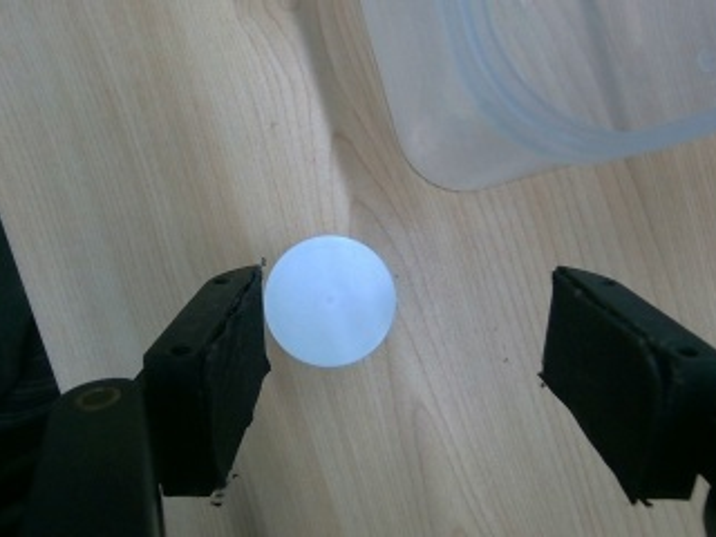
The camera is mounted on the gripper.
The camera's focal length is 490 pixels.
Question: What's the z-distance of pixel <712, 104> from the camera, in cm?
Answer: 21.8 centimetres.

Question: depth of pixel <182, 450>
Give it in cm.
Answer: 7.3 centimetres.

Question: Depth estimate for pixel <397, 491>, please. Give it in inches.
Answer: 8.1 inches.

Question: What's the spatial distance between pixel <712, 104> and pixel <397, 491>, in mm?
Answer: 223 millimetres.

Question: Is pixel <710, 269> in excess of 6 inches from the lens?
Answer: Yep.

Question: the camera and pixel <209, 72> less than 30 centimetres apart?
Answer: Yep.

